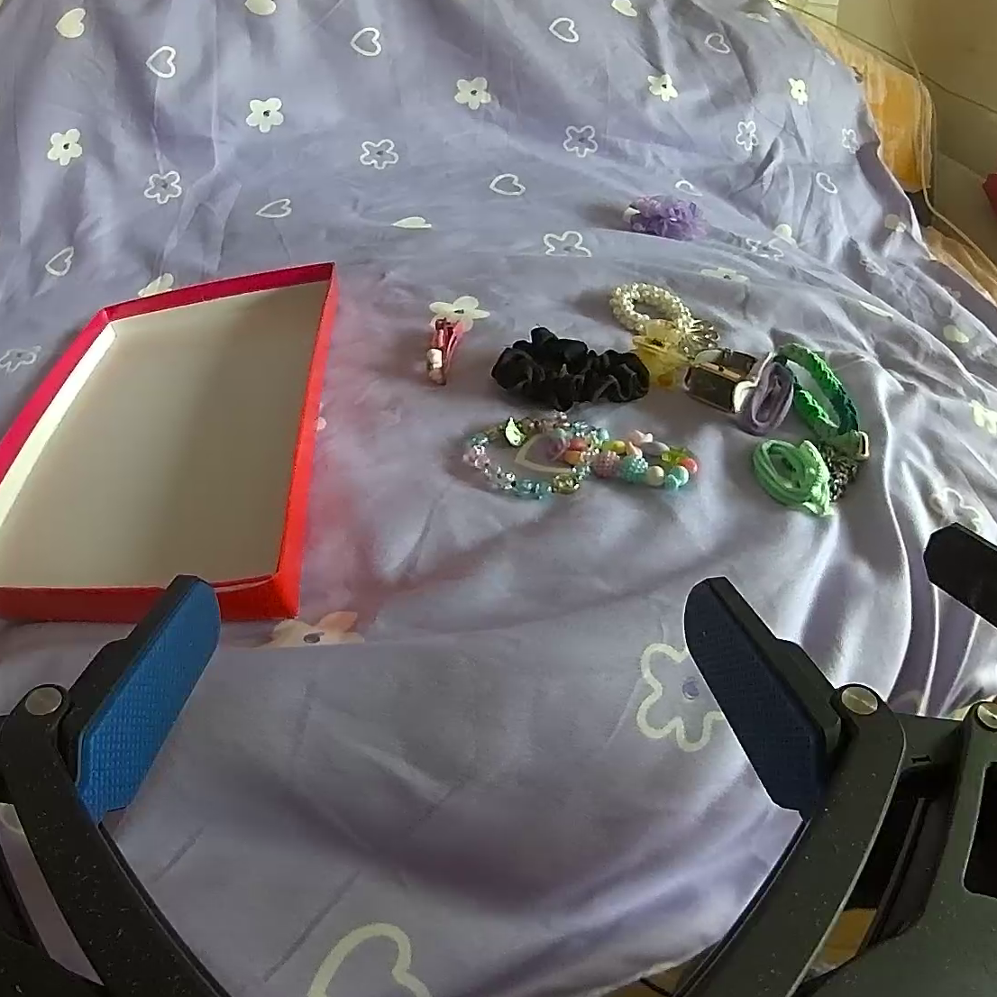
Guess the length of the black scrunchie. Use a full sentence.
End to end, the black scrunchie spans about 3.3 inches.
Estimate how far from the lens the lilac bedsheet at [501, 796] is. Use a full sentence.
Looking through the camera, the lilac bedsheet is about 5.3 inches away.
